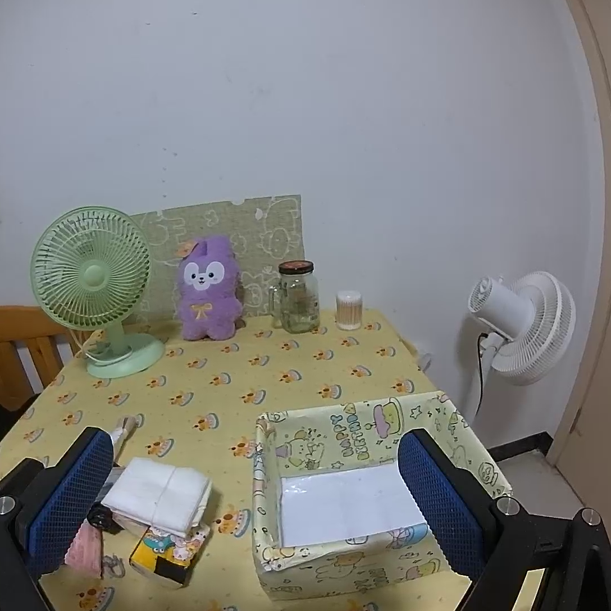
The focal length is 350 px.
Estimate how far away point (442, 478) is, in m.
0.081
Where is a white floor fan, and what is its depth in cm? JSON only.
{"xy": [521, 328], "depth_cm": 62.4}
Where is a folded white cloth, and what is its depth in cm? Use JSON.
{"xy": [162, 491], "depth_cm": 28.8}
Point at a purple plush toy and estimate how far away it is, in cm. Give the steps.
Location: (208, 289)
Edge pixels: (210, 236), (210, 338)
Apparent span = 338 − 236 = 102 px
Physical span ≈ 22.6 cm
Depth = focal length × physical span / apparent span = 350 × 22.6 / 102 = 77.5 cm
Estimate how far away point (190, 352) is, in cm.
69.4
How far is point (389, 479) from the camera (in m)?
0.327
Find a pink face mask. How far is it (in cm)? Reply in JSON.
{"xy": [85, 550], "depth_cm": 26.1}
